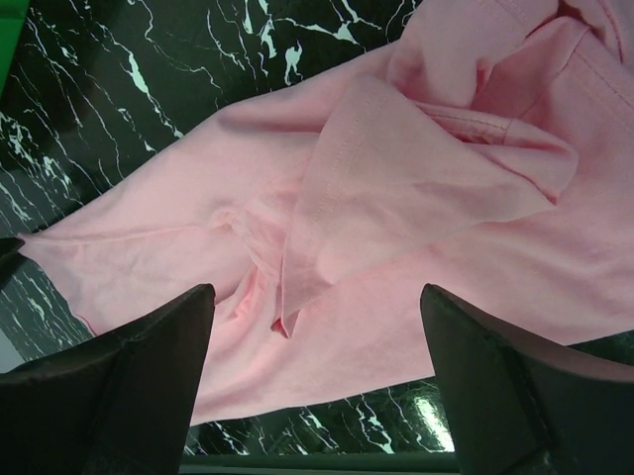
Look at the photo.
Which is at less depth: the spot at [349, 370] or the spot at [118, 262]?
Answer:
the spot at [349, 370]
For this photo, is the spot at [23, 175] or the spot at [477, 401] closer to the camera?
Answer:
the spot at [477, 401]
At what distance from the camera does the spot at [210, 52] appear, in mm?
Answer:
244 mm
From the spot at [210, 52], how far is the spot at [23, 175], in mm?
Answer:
333 mm
